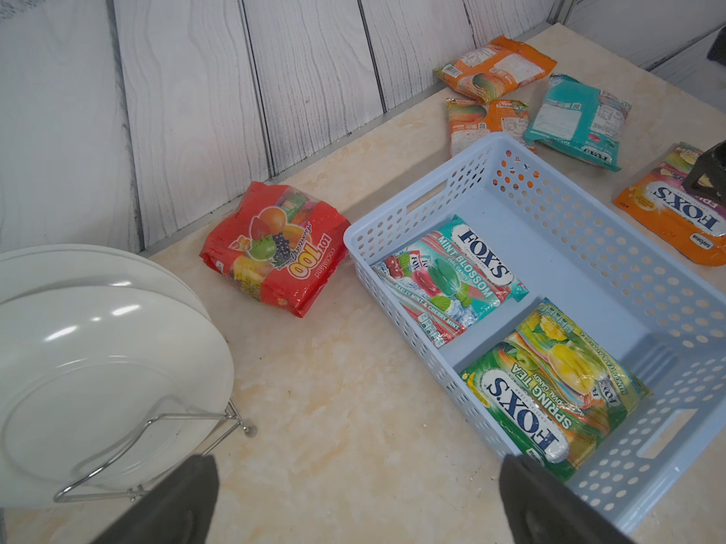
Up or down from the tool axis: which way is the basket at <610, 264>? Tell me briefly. Shift down.
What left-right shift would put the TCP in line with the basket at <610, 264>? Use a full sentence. Taken left-right from the claw, the basket at <610, 264> is located 29.8 centimeters to the right.
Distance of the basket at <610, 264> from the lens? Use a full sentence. The distance between the camera and the basket at <610, 264> comes out to 34.6 centimeters.
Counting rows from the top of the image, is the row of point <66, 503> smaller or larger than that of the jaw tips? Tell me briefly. The row number is larger for point <66, 503>.
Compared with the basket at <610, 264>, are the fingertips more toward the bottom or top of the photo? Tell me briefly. The fingertips are closer to the bottom edge than the basket at <610, 264>.
